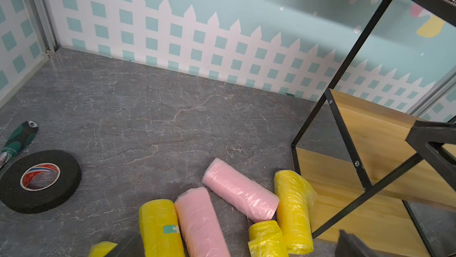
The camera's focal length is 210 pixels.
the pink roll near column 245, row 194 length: 13.2 centimetres
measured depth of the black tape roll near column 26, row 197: 28.0 centimetres
